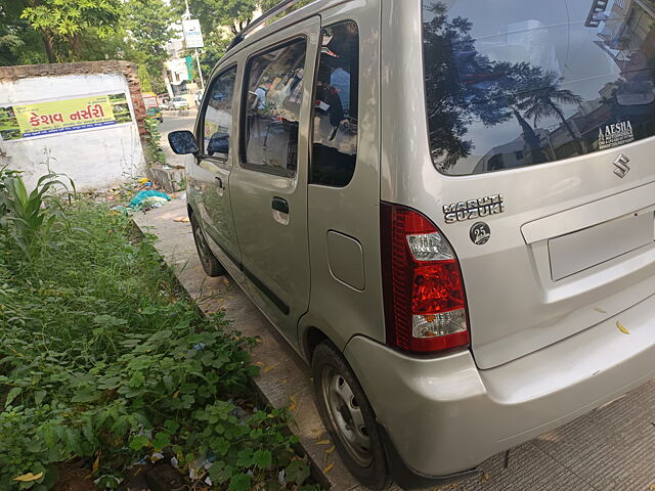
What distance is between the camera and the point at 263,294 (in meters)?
2.57

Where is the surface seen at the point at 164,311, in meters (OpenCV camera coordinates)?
(-1.17, 0.47, 3.26)

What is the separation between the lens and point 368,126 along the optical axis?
1.41 metres

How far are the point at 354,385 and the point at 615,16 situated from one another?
1.58 meters

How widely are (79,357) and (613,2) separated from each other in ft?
10.3

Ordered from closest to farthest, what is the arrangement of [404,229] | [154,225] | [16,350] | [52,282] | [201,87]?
[404,229] < [16,350] < [52,282] < [154,225] < [201,87]

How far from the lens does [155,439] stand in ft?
7.43

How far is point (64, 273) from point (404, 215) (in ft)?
11.8

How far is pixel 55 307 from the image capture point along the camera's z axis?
3260 mm

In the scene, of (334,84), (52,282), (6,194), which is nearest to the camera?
(334,84)

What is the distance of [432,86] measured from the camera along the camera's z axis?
1301 millimetres

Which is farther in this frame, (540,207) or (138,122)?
(138,122)

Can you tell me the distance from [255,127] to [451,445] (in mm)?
1784

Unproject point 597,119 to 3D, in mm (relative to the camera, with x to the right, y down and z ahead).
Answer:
(877, -411, 1479)

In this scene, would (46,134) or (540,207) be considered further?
(46,134)

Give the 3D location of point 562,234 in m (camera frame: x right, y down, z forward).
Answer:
(0.72, -0.03, 1.40)

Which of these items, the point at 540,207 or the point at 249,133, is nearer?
the point at 540,207

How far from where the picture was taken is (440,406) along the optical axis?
1335mm

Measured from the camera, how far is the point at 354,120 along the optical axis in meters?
1.49

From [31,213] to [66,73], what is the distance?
15.5ft

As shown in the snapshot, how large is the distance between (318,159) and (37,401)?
6.21ft

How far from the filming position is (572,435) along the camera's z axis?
2.06 m

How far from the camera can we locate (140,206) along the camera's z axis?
6.96 m
